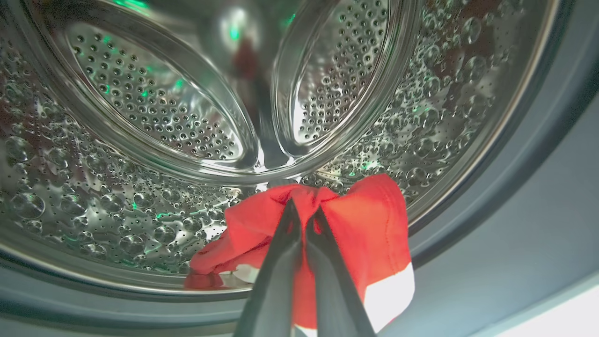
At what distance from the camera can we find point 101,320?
13.2 centimetres

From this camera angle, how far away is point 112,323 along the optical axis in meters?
0.134

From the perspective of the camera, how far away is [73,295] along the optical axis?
133mm
